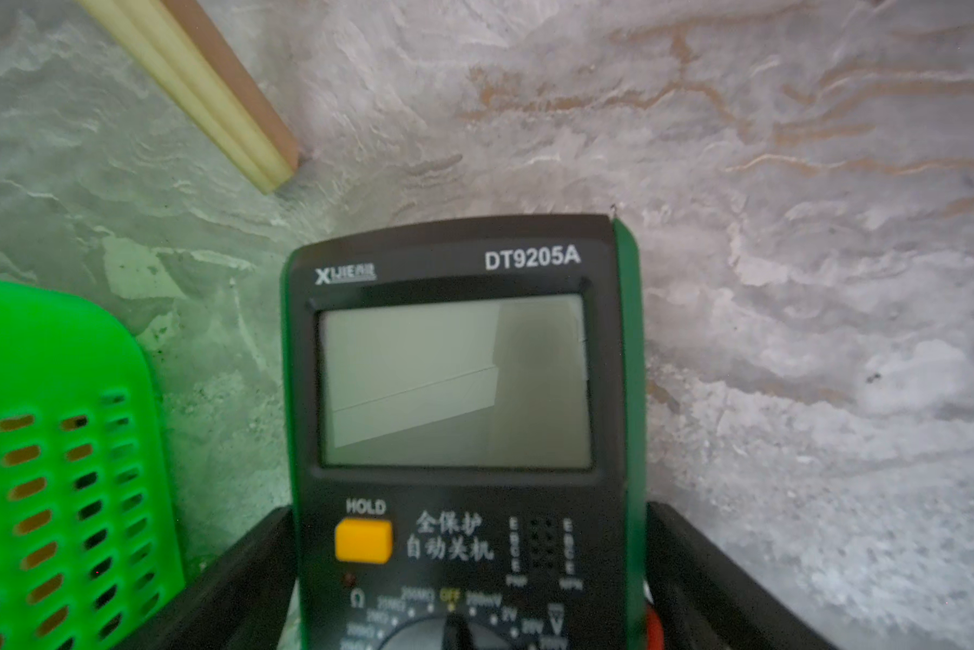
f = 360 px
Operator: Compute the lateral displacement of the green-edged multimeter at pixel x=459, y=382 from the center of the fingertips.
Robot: Maybe 0.004 metres left.
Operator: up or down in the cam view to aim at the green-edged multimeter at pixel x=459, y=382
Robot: Up.
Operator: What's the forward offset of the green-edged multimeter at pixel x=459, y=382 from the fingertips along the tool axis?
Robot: It's 0.005 metres.
